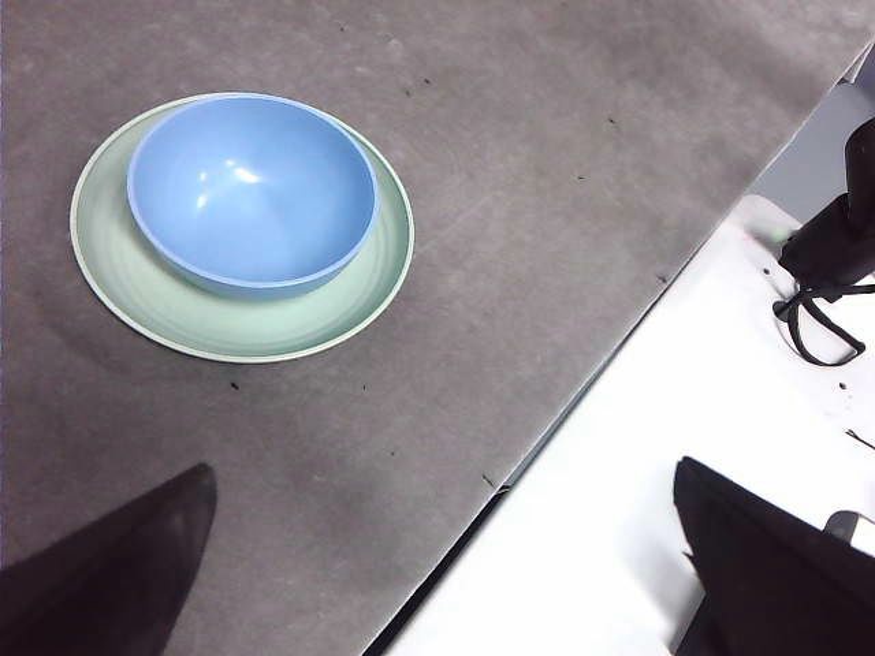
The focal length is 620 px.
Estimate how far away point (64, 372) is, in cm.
34.0
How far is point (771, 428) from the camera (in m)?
0.44
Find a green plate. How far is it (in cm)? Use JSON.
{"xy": [201, 324], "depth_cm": 36.3}
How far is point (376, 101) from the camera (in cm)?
48.6
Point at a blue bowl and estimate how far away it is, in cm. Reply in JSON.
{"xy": [253, 190], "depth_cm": 41.3}
